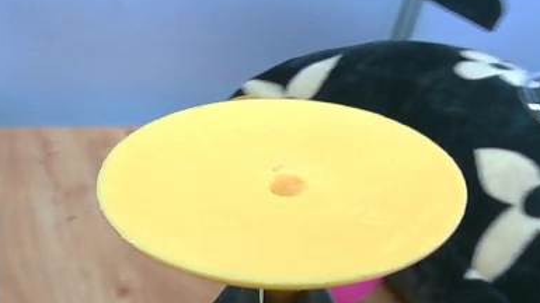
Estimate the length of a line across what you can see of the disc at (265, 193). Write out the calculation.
True size ≈ 7.2 cm
Opposite edges: (98, 193), (466, 193)
Size in pixels = 466 - 98 = 368 px
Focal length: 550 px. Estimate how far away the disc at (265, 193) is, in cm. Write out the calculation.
Distance = focal length × true size / size in pixels = 550 × 7.2 / 368 = 10.8 cm
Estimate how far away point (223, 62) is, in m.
0.904
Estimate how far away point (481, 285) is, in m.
0.468
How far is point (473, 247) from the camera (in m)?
0.493
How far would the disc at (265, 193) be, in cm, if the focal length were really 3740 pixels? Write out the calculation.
Distance = focal length × true size / size in pixels = 3740 × 7.2 / 368 = 73.2 cm
